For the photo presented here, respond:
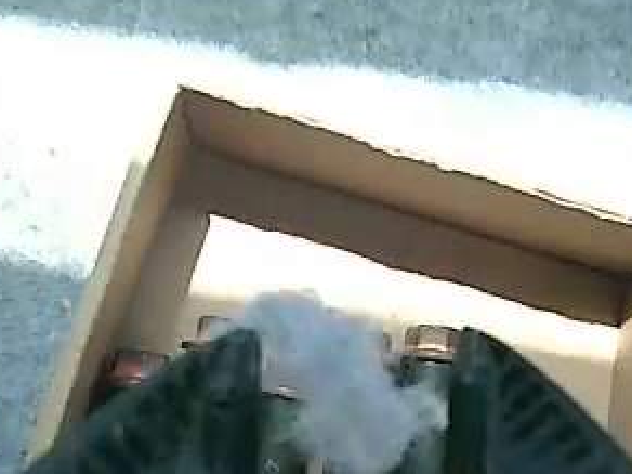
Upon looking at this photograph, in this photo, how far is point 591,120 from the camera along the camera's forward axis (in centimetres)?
30.7

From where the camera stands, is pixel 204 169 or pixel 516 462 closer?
pixel 516 462

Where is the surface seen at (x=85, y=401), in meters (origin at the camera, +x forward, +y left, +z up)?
(0.250, 0.058, -0.041)

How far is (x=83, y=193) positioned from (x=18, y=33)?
0.170 feet

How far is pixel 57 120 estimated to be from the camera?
0.926 feet

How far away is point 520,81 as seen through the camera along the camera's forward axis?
1.002ft

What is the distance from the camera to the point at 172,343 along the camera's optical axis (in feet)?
0.897

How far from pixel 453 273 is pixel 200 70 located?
9.7 centimetres

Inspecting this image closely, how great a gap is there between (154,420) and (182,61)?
0.645 ft

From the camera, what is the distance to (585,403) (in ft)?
0.943

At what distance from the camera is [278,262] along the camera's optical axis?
0.925ft

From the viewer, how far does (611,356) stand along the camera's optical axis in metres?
0.290

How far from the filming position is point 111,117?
0.285 m

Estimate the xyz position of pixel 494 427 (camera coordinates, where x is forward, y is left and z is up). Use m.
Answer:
(0.108, -0.020, -0.021)

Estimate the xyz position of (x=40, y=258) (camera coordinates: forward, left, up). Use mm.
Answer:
(274, 77, -6)

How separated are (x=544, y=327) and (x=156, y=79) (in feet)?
0.448

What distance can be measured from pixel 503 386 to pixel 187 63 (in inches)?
7.76

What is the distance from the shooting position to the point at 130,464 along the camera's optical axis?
0.335 feet

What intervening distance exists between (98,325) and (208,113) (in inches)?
2.38
